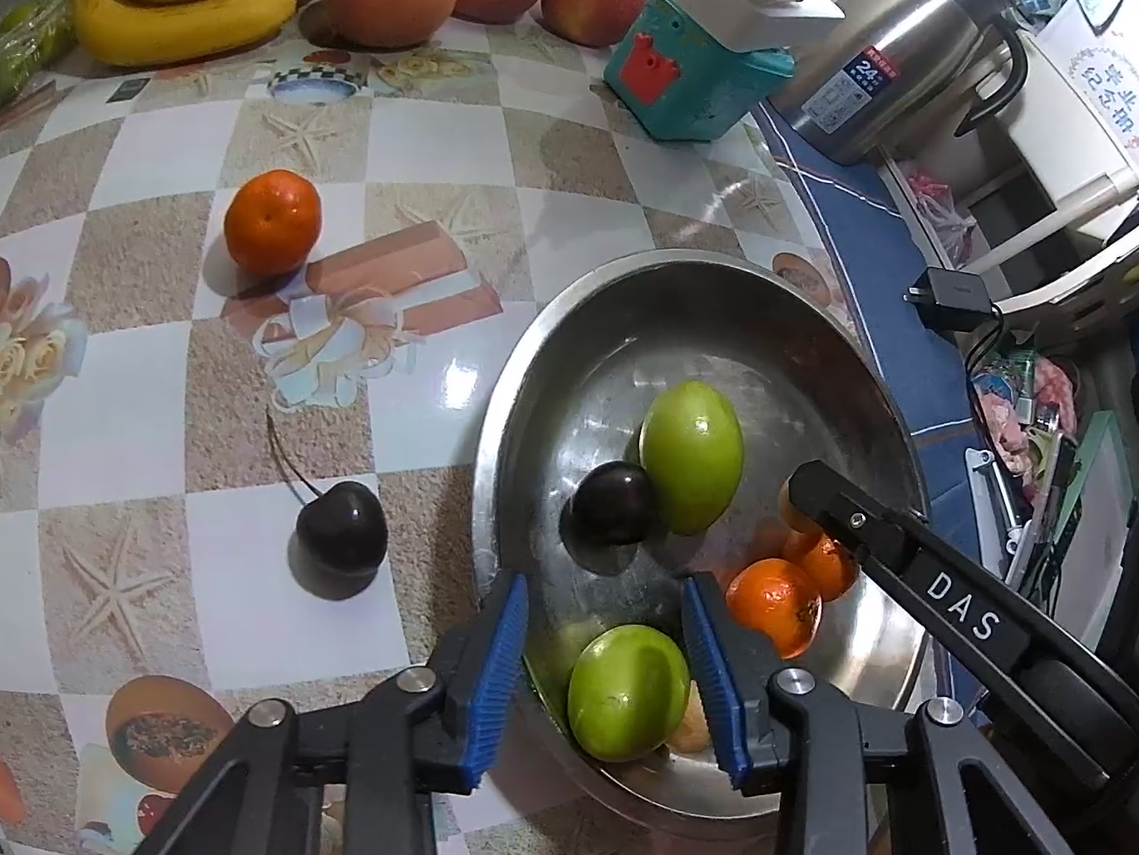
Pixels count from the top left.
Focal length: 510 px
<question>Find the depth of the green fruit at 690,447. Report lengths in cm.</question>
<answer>17.0 centimeters</answer>
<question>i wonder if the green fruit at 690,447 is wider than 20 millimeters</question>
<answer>yep</answer>
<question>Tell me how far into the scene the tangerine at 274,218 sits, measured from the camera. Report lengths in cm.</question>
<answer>12.9 centimeters</answer>
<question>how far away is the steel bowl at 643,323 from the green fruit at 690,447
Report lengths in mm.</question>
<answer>62 millimeters</answer>
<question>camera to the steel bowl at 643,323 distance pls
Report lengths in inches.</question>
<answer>8.0 inches</answer>
